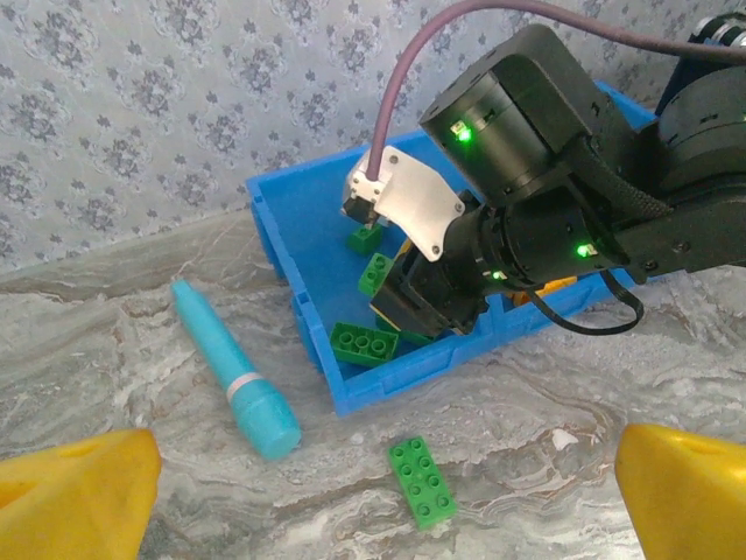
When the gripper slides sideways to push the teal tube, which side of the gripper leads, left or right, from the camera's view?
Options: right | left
left

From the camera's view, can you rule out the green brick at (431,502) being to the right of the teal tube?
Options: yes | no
no

